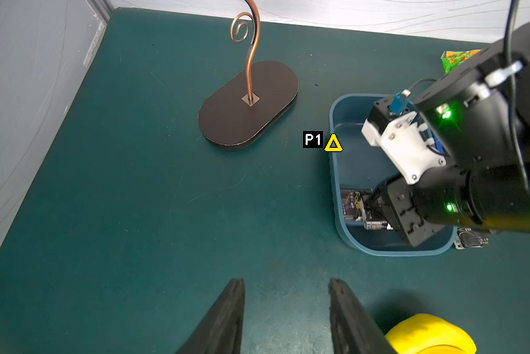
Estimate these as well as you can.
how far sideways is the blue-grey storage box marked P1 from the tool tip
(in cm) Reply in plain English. Approximately 6.8 cm to the right.
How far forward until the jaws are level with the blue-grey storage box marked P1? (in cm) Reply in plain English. It's 23.2 cm.
